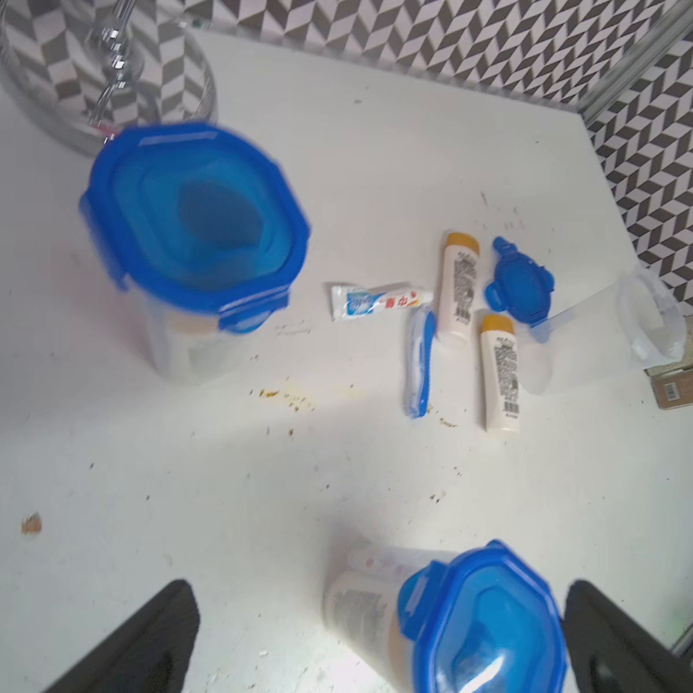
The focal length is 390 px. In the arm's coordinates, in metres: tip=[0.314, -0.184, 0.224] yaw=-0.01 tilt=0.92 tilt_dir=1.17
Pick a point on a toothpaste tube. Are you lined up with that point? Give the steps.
Toothpaste tube: pixel (357, 301)
Where the gripper would land if lowered straight down: (232, 550)
Offset right in the picture ≈ 0.088 m
Offset up in the picture ≈ 0.197 m
Picture right, in the arm's axes = (cos(yaw), sin(yaw)) = (cos(-0.01), sin(-0.01)) = (1.000, -0.010)
Picture up, in the arm's axes = (-sin(yaw), cos(yaw)) = (0.010, 1.000)
Move = offset right · picture right + offset up · picture up = 0.088 · (1.000, -0.010) + 0.197 · (0.010, 1.000) = (0.090, 0.196) m
Target = tip + move = (0.314, -0.184) + (0.090, 0.196) = (0.404, 0.012) m
Length of the move = √(0.090² + 0.196²) = 0.216 m
Lined up (within 0.02 m)? 0.216 ≥ 0.02, so no
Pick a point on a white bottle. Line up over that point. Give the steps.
White bottle: pixel (461, 246)
Where the gripper would land if lowered straight down: (232, 550)
Offset right in the picture ≈ 0.201 m
Offset up in the picture ≈ 0.276 m
Picture right, in the arm's axes = (cos(yaw), sin(yaw)) = (cos(-0.01), sin(-0.01)) = (1.000, -0.010)
Picture up, in the arm's axes = (-sin(yaw), cos(yaw)) = (0.010, 1.000)
Move = offset right · picture right + offset up · picture up = 0.201 · (1.000, -0.010) + 0.276 · (0.010, 1.000) = (0.204, 0.274) m
Target = tip + move = (0.314, -0.184) + (0.204, 0.274) = (0.518, 0.090) m
Length of the move = √(0.204² + 0.274²) = 0.342 m
Lined up before moving (within 0.02 m)? 0.342 ≥ 0.02, so no
